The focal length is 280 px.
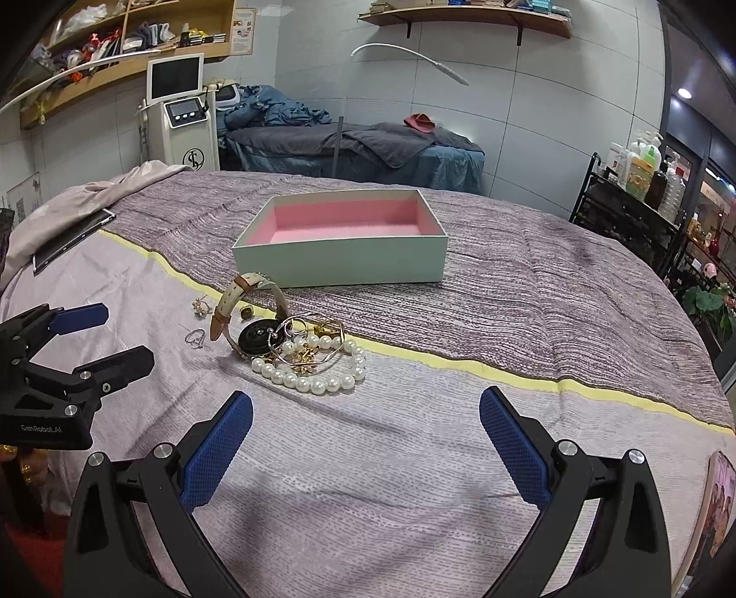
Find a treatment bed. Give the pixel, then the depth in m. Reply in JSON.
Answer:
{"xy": [359, 147], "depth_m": 0.858}

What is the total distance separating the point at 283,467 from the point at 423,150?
970 millimetres

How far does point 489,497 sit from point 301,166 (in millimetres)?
1289

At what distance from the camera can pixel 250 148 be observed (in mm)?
1383

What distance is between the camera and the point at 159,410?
14.8cm

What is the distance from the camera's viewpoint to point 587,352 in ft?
0.59

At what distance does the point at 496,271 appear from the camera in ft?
0.93

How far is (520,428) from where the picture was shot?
0.08 meters

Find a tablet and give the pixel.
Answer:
(74, 242)

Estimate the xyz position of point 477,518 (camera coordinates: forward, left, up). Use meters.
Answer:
(0.102, -0.053, -0.101)

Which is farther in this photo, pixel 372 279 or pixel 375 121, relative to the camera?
pixel 375 121

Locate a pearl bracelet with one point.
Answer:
(313,381)

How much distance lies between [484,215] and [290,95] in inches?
101.44

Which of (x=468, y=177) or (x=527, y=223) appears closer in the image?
(x=527, y=223)

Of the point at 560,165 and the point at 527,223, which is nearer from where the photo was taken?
the point at 527,223

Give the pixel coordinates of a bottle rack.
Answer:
[637,205]

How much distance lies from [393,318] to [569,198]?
1295 millimetres

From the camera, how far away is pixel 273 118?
151.0cm

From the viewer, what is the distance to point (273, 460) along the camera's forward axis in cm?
13.2

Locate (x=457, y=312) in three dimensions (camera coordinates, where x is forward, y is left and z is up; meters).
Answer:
(0.236, -0.077, -0.002)

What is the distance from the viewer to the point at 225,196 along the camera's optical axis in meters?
0.47
